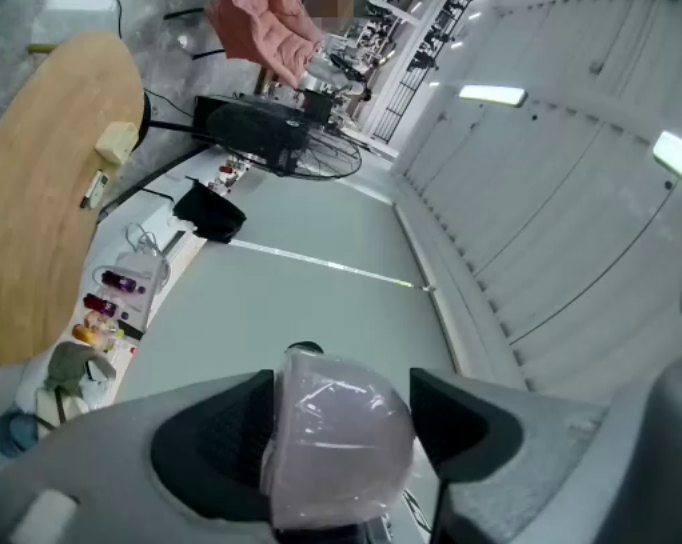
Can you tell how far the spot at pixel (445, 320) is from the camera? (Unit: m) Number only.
1.61
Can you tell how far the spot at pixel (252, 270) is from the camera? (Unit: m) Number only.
1.31
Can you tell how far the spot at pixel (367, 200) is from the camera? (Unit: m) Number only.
2.85
